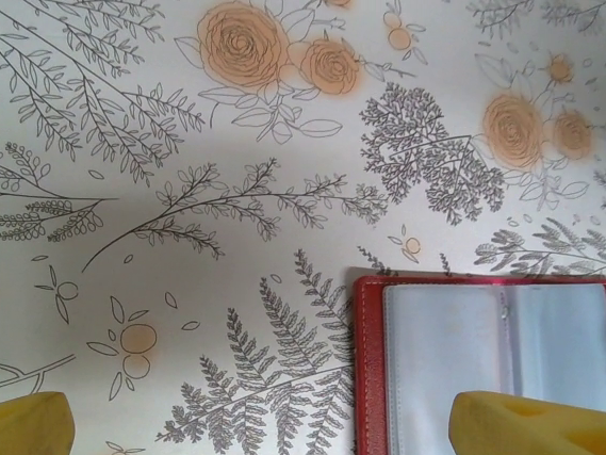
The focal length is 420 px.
the wallet distance (gripper tips): 0.113 meters.
Euclidean distance to the red card holder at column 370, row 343 from fingertips: 0.089 meters.
